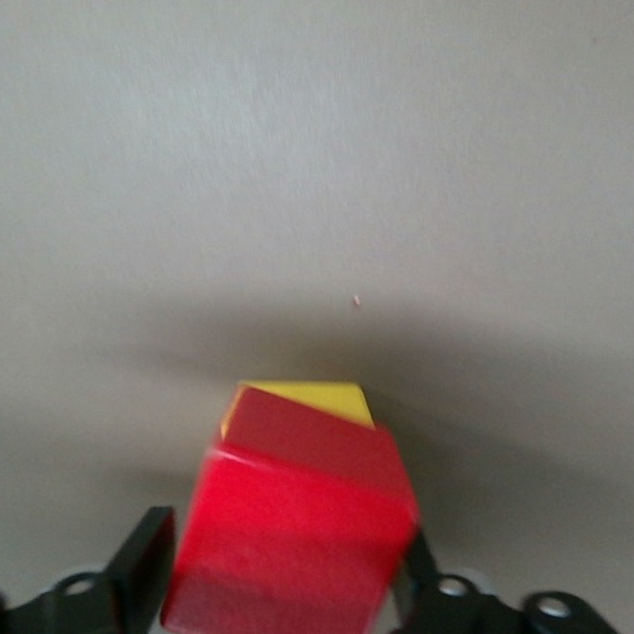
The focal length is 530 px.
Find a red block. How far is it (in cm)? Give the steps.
Position in the image: (303, 525)
Edges: (194, 503), (396, 566)
Size in the image = √((396 − 194)² + (566 − 503)²) = 212 px
True size ≈ 5.1 cm
Distance from the camera = focal length × true size ÷ size in the image = 530 × 5.1 ÷ 212 = 12.8 cm
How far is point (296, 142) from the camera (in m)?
0.199
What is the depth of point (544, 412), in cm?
22.0
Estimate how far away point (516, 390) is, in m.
0.218
